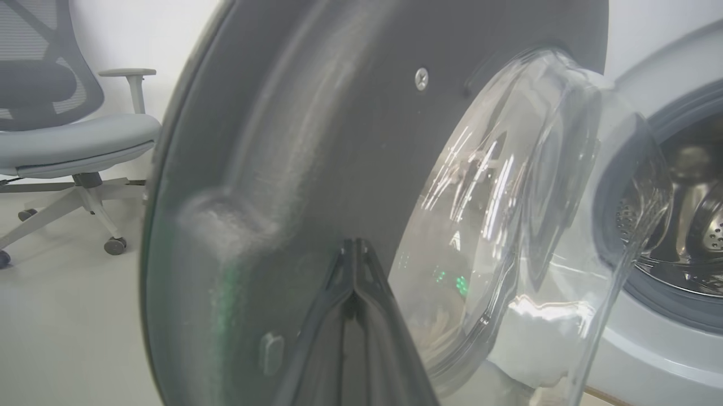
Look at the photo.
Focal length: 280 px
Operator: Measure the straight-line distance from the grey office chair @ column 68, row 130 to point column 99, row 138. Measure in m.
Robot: 0.081
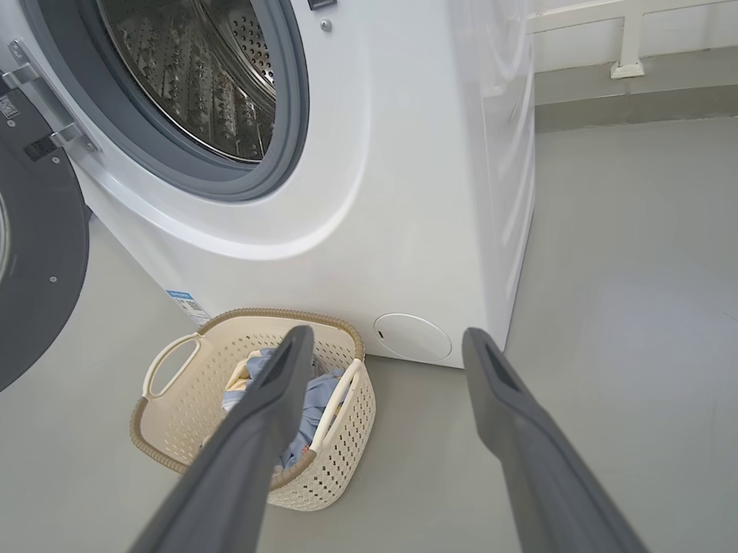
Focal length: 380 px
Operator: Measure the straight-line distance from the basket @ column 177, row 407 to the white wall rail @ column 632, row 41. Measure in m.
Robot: 1.136
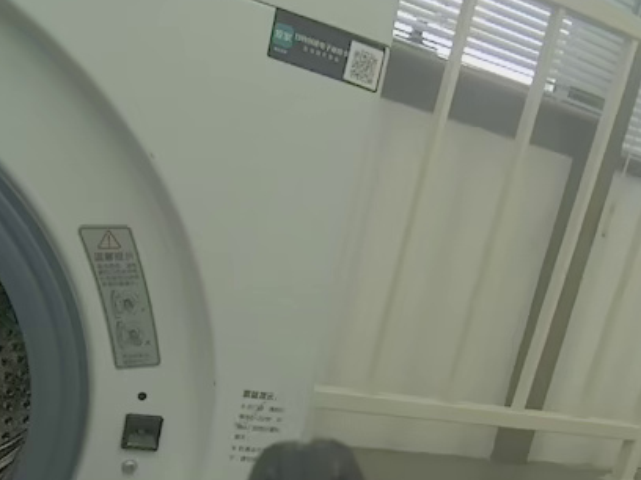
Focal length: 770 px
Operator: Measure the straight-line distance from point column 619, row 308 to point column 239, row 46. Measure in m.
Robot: 1.290
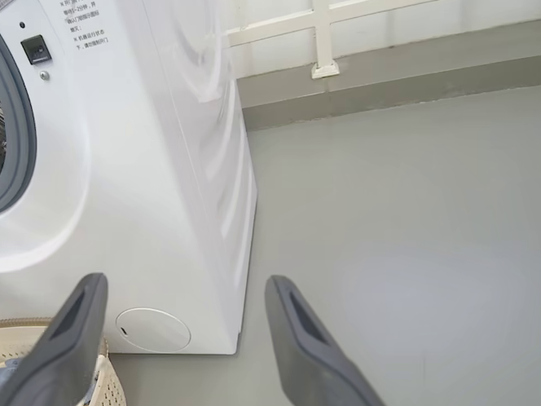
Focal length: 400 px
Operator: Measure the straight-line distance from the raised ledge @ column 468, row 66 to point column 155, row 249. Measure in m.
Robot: 0.934
